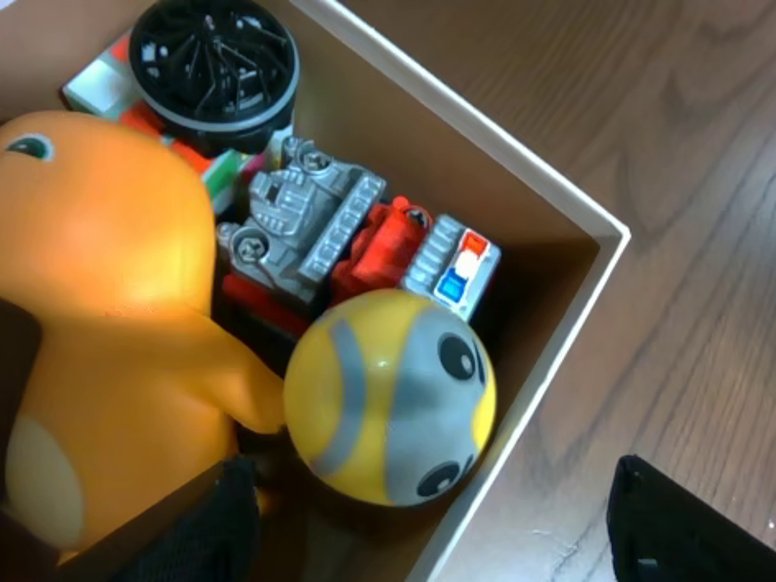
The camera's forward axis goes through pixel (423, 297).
- In the camera's frame, with x right, y up, z backward, what is the (x, y, z) position of the orange dinosaur toy in centimeters?
= (-9.4, 2.2, -14.2)
- Using the camera axes x right, y up, z backward, what are the x, y, z coordinates of the yellow ball in centimeters?
= (-0.8, -1.9, -13.0)
